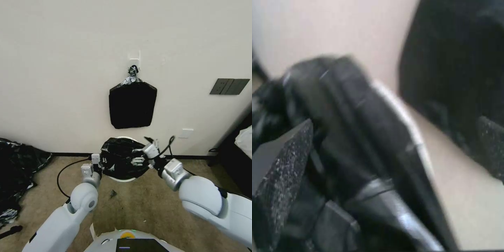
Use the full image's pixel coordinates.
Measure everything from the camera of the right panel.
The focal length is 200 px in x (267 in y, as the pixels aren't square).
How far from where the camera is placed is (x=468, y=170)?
17.70 inches

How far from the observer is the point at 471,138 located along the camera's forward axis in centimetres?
40.8

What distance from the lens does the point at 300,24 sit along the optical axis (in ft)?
2.099

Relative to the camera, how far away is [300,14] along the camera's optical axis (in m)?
0.626

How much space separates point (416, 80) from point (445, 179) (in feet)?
0.656

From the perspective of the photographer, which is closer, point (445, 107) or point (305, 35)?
point (445, 107)

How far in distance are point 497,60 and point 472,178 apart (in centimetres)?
20.9

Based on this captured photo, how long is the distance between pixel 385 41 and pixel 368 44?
54 millimetres

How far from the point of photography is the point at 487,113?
372 millimetres

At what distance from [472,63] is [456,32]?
52 millimetres

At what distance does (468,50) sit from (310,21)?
1.562ft

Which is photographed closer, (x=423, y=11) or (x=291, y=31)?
(x=423, y=11)

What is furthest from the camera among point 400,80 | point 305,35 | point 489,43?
point 305,35

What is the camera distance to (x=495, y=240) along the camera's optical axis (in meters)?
0.455

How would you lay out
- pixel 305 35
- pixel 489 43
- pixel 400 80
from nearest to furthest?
pixel 489 43, pixel 400 80, pixel 305 35

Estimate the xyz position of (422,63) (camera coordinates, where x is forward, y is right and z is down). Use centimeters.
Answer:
(41.4, 9.4, -9.9)

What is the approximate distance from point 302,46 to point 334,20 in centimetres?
17.2

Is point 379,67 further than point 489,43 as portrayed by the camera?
Yes

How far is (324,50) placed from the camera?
616 mm

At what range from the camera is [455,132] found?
0.423 m

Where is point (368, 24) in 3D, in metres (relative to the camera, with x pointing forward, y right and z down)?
(0.497, -0.025, -0.194)

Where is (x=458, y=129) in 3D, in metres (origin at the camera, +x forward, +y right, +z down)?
(0.418, 0.170, 0.005)

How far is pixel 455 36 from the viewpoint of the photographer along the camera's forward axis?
0.361m
